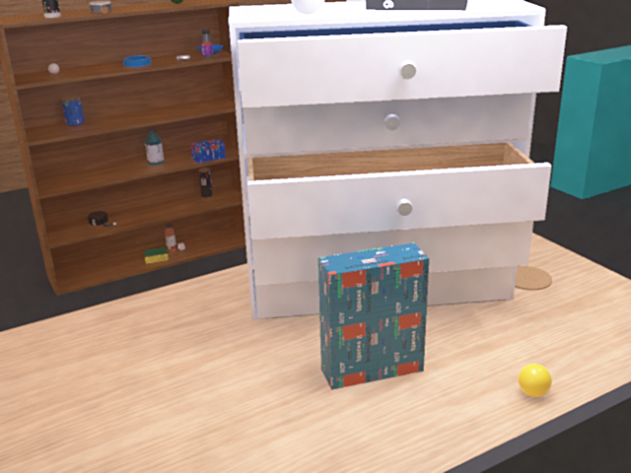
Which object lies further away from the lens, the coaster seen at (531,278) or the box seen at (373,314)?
The coaster is the more distant one.
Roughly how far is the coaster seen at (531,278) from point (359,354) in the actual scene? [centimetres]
~51.7 centimeters
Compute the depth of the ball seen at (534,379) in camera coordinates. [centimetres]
It's roughly 111.8 centimeters from the lens.
